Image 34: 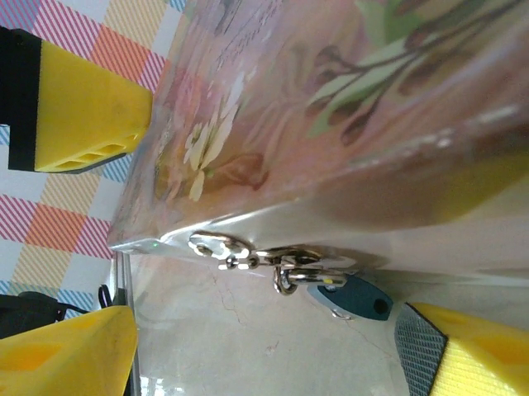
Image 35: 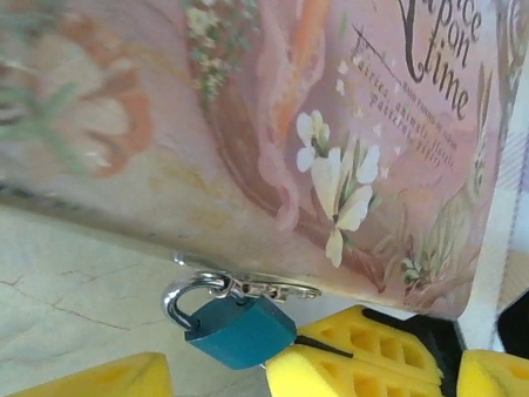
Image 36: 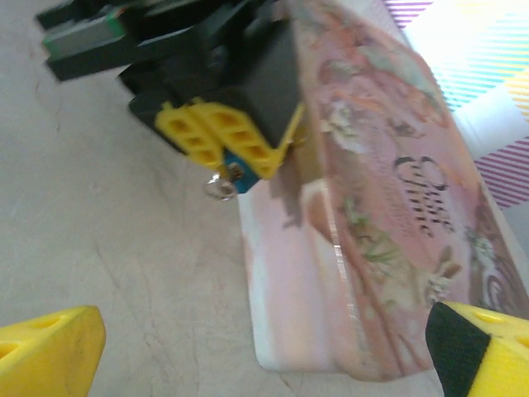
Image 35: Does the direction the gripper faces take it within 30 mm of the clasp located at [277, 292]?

yes

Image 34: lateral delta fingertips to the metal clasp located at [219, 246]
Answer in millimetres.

Roughly 11 mm left for the metal clasp located at [219, 246].

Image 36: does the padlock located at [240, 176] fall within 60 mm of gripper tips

no

